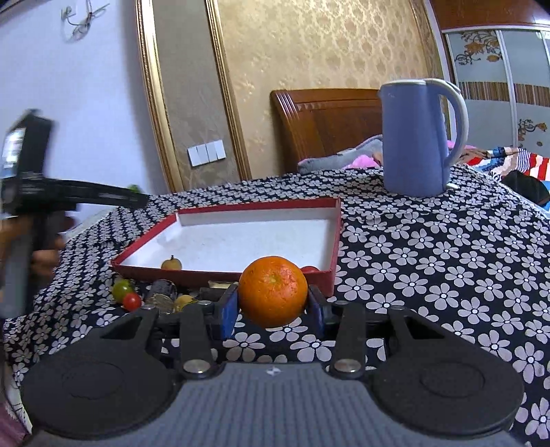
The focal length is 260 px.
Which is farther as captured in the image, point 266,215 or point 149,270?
point 266,215

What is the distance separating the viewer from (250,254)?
0.35 metres

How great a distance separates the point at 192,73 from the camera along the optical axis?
39.58 inches

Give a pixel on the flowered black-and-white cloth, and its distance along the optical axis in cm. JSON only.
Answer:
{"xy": [429, 275], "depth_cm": 23.6}

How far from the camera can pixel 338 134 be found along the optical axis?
4.598 ft

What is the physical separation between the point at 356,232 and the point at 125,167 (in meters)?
1.10

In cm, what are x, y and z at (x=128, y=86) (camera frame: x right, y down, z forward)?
(-68.5, -67.9, 94.0)

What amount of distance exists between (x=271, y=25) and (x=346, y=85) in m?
0.64

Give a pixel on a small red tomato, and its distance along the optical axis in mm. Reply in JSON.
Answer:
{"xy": [132, 301], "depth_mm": 270}

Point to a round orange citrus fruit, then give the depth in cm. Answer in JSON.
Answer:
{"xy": [273, 296], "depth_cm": 11.8}

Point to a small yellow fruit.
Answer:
(183,300)

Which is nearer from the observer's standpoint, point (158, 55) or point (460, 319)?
point (460, 319)

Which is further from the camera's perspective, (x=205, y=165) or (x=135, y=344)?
(x=205, y=165)

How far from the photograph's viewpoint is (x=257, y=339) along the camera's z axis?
0.21 metres

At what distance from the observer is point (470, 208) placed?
0.32 m

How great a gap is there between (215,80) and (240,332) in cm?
119.2

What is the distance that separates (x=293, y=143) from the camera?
1.26 meters

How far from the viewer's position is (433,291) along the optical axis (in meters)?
0.21

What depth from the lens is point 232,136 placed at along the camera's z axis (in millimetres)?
1183

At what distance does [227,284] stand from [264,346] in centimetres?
7.9

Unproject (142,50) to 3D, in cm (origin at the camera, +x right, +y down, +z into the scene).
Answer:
(-58.6, -80.8, 83.9)
